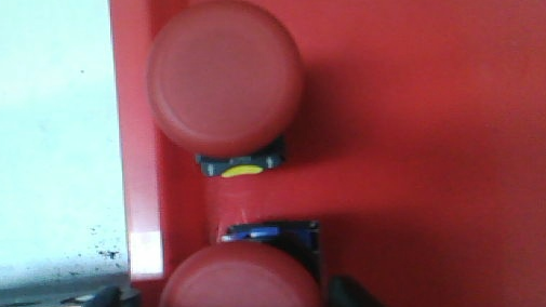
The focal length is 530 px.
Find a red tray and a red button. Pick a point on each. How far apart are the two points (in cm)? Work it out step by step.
Red tray: pixel (430, 133), depth ≈ 19.6 cm
Red button: pixel (226, 77), depth ≈ 12.8 cm
Difference in the image plane ≈ 7.6 cm
Depth difference = 19.6 - 12.8 = 6.8 cm
Straight-line distance = sqrt(difference in the image plane^2 + depth difference^2) = sqrt(7.6^2 + 6.8^2) = 10.2 cm
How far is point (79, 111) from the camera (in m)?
0.213
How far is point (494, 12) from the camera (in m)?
0.197
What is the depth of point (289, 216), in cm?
19.8
